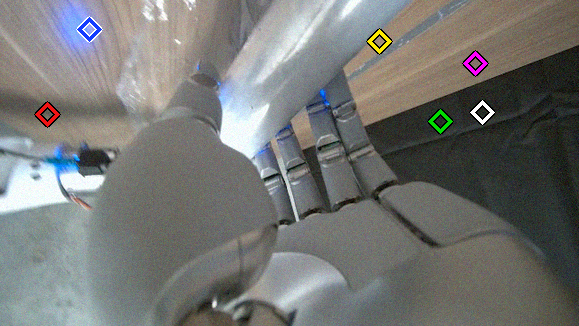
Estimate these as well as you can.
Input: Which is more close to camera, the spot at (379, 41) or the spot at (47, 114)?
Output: the spot at (379, 41)
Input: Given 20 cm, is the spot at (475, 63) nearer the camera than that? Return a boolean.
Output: false
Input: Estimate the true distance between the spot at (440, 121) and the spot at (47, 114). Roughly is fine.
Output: 71 cm
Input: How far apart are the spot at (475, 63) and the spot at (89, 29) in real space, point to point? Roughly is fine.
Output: 48 cm
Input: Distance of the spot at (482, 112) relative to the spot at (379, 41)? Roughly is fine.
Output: 29 cm
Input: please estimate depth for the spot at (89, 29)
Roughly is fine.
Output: 18 cm
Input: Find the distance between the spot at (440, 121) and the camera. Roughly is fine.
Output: 43 cm
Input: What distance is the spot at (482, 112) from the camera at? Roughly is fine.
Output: 37 cm
